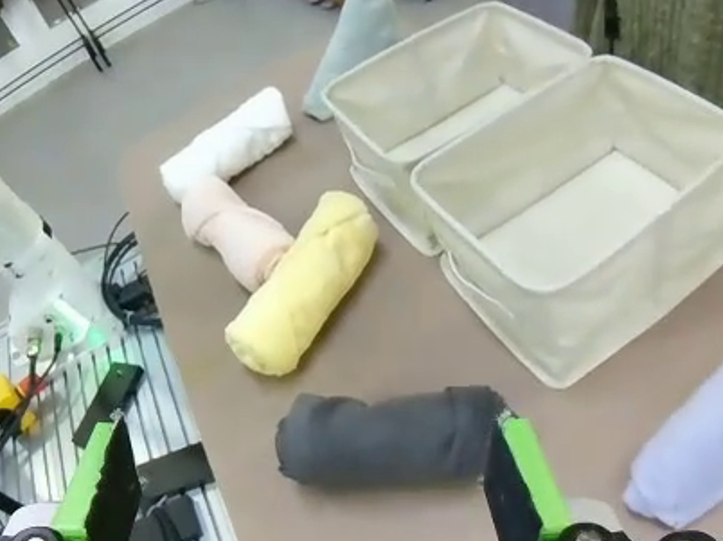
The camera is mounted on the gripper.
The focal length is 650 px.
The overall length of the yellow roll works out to 21.7 cm.
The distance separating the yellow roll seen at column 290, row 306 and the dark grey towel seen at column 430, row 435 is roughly 22.0 cm.
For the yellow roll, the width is 7.7 cm.
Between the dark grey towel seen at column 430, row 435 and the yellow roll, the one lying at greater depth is the yellow roll.
